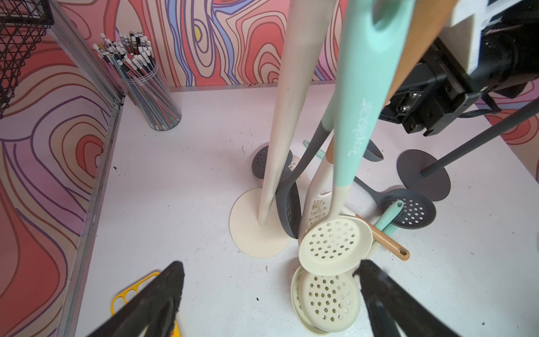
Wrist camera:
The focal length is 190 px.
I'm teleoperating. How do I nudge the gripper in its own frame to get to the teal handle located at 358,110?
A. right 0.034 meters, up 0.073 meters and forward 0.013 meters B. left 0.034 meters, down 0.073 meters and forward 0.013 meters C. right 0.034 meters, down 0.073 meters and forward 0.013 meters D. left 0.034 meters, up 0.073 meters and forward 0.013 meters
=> A
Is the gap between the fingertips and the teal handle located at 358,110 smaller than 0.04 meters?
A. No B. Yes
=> A
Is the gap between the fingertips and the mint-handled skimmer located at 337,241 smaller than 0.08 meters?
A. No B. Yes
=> A
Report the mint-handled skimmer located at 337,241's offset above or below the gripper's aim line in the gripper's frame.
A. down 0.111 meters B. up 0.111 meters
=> A
